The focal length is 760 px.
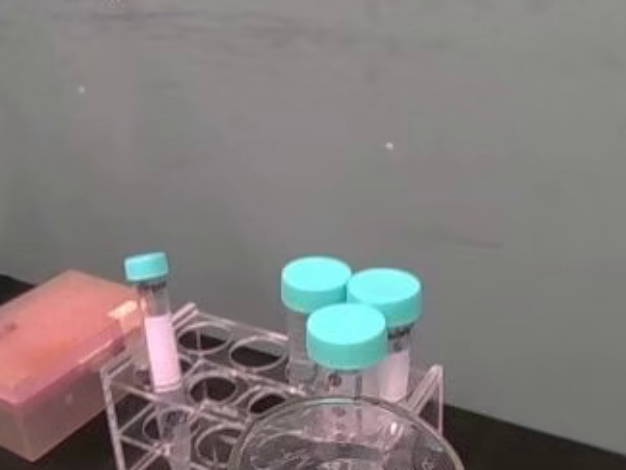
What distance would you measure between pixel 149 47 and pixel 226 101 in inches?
4.43

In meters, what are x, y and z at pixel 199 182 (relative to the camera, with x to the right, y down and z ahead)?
(-0.132, -0.062, 0.875)

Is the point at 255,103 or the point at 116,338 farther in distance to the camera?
the point at 255,103

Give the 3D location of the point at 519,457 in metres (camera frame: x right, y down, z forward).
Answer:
(0.111, 0.120, 0.417)

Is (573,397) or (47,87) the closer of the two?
(573,397)

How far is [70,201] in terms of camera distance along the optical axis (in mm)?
1005

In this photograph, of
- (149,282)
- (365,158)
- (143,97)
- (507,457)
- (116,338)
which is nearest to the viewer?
(149,282)

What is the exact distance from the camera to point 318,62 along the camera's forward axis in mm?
737

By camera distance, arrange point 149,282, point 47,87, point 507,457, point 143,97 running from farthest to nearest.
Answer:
point 47,87 > point 143,97 > point 507,457 > point 149,282

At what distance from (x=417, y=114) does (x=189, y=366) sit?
0.395 m

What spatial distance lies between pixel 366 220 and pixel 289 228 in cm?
9.7

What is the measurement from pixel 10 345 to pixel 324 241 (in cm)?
42.6

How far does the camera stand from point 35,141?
3.251 feet

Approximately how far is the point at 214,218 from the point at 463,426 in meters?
0.508

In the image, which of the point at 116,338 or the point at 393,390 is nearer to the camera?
the point at 393,390

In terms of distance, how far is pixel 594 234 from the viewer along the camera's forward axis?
0.675 m

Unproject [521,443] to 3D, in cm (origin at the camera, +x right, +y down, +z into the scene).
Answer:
(11.4, 11.5, 42.5)

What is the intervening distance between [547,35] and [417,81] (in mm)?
123

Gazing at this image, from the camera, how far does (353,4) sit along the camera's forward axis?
694 millimetres

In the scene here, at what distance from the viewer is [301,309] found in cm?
35.4

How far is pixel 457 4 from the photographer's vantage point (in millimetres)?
649

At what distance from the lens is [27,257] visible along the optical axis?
1.104m

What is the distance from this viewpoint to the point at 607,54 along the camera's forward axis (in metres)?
0.609
